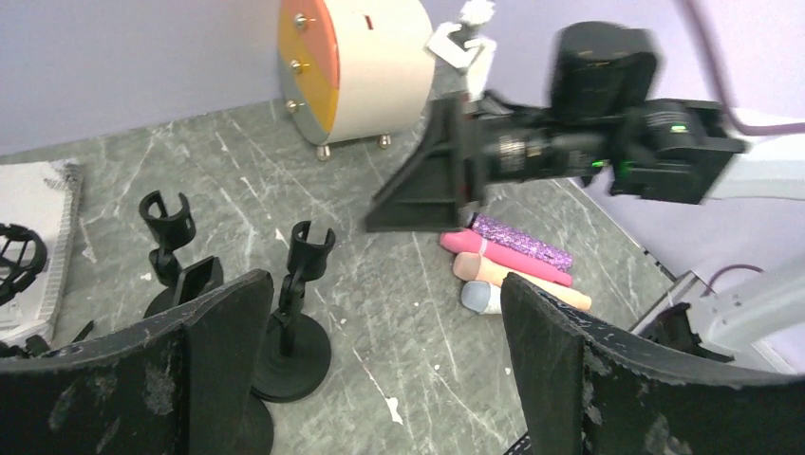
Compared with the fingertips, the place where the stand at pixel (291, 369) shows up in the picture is lower.
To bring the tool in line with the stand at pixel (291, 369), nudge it left.
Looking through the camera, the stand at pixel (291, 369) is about 49 cm away.
